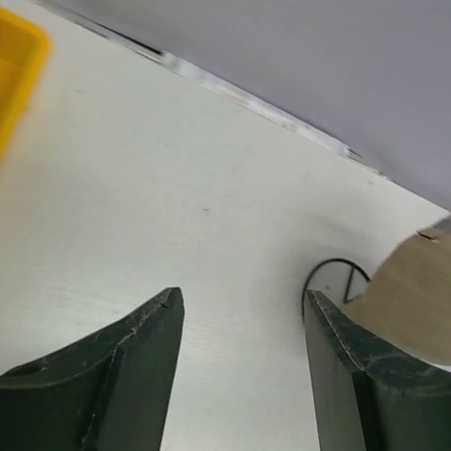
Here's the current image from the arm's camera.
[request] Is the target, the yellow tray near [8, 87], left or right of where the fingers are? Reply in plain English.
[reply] To line up with the yellow tray near [8, 87], the gripper must shift left.
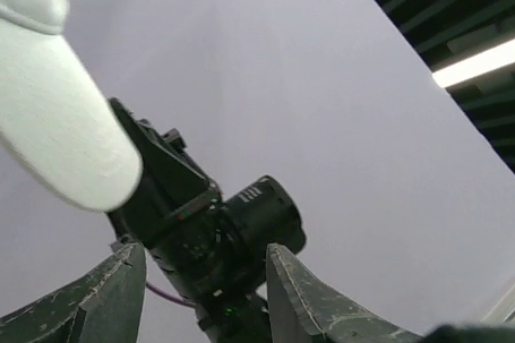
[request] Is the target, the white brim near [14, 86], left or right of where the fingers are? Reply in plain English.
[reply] To line up with the white brim near [14, 86], the gripper must shift left.
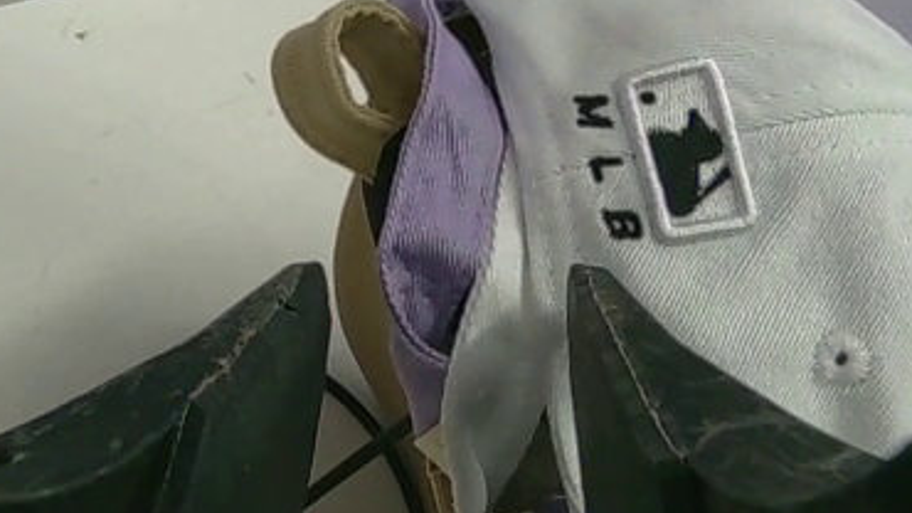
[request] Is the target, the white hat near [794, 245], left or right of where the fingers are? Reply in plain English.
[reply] To line up with the white hat near [794, 245], the gripper must shift right.
